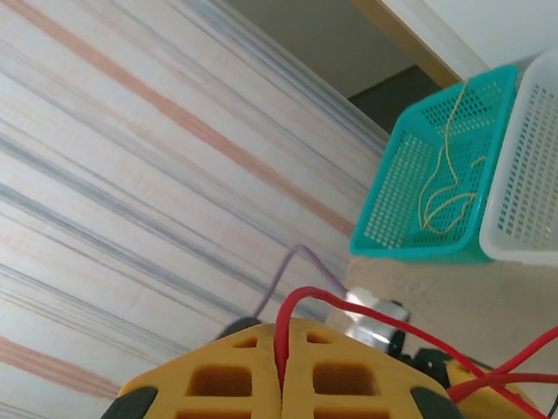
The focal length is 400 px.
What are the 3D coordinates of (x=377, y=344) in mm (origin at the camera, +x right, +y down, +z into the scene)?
(67, 91, 269)

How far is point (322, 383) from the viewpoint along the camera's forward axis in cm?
7.4

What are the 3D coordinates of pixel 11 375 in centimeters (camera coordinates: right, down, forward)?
(-45.2, 28.0, 68.0)

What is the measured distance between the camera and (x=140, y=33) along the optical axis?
0.796 meters

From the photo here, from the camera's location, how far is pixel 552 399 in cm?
44.6

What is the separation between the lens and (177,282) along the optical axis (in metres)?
0.805

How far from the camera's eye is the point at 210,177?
33.31 inches

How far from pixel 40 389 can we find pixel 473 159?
88.0 centimetres

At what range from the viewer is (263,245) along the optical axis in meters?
0.890

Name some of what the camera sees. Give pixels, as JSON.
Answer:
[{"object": "red cable", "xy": [283, 333]}]

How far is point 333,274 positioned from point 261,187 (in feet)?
0.898

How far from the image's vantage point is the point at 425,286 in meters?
0.685

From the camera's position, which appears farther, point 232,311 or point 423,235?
point 232,311

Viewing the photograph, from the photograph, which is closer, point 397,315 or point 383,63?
point 397,315

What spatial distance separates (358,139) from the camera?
101.7 cm

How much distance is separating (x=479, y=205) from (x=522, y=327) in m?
0.165

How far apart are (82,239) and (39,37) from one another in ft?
1.247

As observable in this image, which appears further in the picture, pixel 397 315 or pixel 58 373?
pixel 58 373
